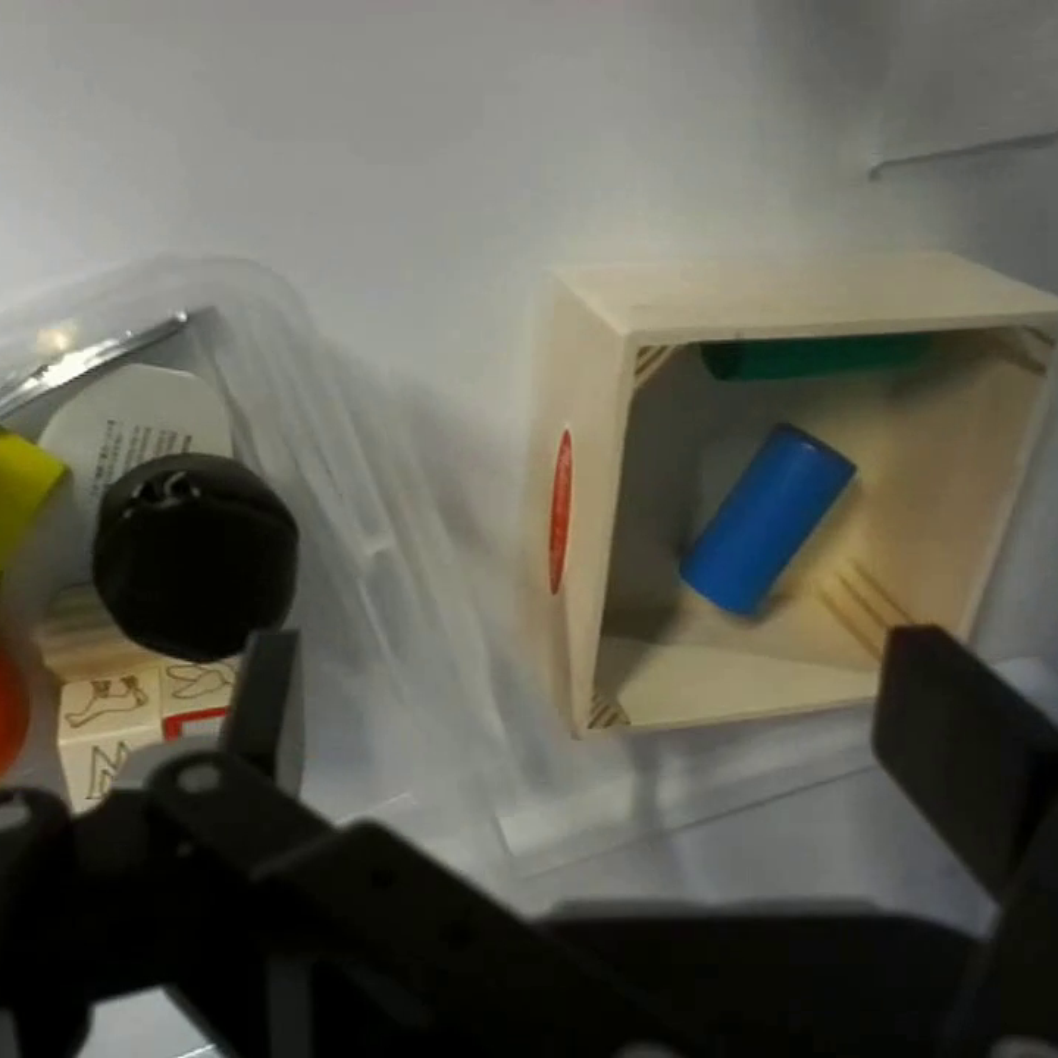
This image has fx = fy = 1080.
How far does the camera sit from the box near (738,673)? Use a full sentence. The box near (738,673) appears at a camera distance of 36.8 centimeters.
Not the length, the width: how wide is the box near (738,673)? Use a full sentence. The width of the box near (738,673) is 14.6 centimeters.
